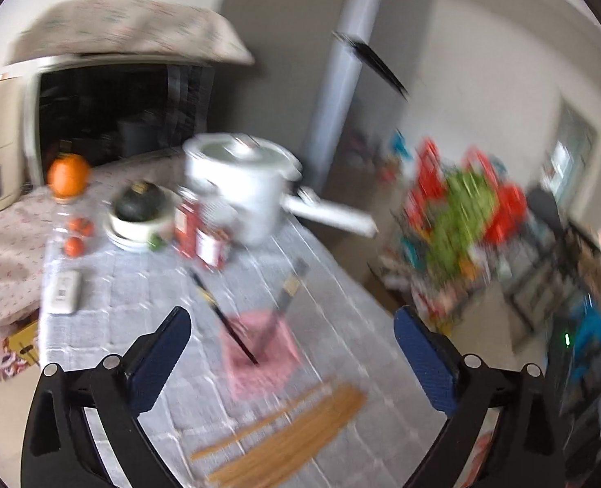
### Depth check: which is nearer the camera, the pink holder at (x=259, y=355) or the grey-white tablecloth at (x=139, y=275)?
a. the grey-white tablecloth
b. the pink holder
b.

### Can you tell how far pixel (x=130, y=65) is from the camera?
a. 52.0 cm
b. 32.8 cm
b.

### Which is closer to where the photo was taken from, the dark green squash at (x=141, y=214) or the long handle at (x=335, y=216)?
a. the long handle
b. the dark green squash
b.

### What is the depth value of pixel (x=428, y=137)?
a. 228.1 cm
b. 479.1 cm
a.

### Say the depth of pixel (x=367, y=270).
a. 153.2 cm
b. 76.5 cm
b.

